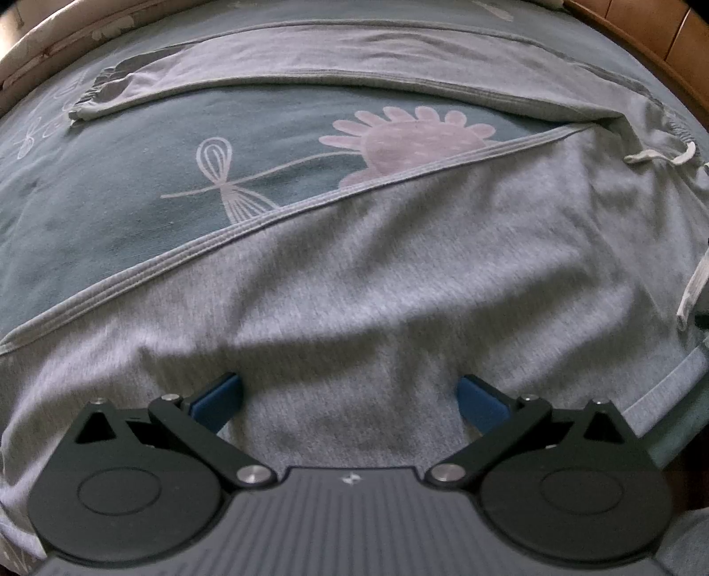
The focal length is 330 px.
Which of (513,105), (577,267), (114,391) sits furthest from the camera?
(513,105)

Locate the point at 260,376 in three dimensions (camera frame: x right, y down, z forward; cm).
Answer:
(-4.1, 3.5, 13.8)

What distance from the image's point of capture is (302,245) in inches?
6.47

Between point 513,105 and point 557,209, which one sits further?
point 513,105

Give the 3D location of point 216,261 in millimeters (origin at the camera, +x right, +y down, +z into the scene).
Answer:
(-71, -18, 160)

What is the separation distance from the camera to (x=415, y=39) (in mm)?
301

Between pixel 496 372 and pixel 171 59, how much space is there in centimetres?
47.6

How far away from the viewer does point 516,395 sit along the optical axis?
0.440 feet

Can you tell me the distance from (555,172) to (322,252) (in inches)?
7.03

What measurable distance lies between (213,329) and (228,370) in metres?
0.021

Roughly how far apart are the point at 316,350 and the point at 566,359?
0.124 meters

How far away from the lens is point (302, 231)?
16.7 centimetres

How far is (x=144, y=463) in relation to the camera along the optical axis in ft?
0.179

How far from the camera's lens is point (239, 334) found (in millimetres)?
144

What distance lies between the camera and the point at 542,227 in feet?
0.567

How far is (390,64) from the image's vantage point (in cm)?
26.2

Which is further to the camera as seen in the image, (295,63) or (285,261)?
(295,63)

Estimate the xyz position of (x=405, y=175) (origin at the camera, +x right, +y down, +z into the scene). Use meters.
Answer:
(0.031, -0.072, 0.186)

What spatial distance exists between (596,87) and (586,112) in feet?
0.563

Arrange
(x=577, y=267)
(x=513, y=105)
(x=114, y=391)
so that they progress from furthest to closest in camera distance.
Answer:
(x=513, y=105) > (x=577, y=267) > (x=114, y=391)

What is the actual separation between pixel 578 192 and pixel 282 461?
246 millimetres

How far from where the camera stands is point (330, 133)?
208 millimetres

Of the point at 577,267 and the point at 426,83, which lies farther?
the point at 426,83
